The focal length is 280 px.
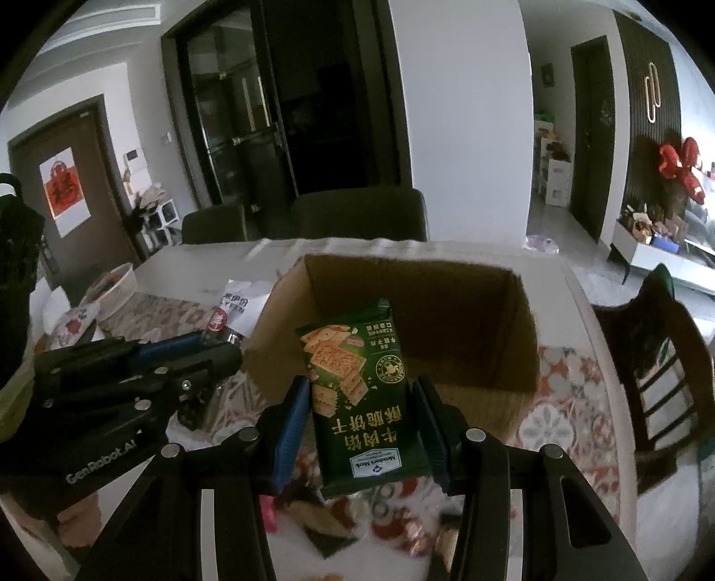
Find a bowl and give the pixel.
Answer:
(116,286)

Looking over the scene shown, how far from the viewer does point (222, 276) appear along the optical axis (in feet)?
2.060

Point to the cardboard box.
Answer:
(514, 322)

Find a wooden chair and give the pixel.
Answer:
(662, 358)

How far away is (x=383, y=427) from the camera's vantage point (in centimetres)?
10.5

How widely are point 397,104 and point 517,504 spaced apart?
1.365 m

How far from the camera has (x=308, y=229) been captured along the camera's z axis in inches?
27.96

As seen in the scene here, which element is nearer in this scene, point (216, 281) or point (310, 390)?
point (310, 390)

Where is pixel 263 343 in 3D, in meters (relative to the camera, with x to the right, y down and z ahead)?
(-0.091, 0.033, 0.243)

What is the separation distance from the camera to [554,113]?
2.222m

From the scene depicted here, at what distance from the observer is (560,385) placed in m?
0.281

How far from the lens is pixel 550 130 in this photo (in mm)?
2414

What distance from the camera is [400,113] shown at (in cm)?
101.1

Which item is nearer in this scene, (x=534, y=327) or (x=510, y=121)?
(x=534, y=327)

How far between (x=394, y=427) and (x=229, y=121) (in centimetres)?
195.1

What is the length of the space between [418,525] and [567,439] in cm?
19.2

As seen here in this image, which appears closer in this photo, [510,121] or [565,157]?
[510,121]

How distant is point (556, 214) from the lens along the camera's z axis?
2427mm

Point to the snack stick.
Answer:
[237,304]

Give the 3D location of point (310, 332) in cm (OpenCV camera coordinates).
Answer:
(-2.4, 1.2, 12.9)

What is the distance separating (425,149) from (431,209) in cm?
31.5
